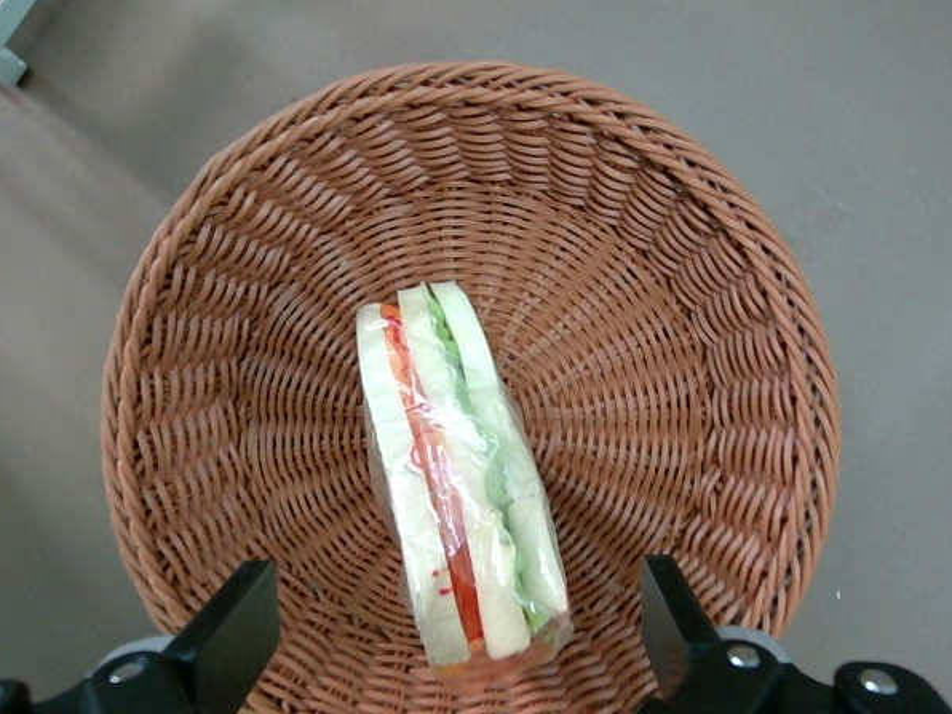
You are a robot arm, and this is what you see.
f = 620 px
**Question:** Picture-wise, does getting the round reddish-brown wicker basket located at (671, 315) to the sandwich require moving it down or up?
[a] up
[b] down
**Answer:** b

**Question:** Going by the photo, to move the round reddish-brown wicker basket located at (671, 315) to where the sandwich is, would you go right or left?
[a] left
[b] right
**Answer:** a

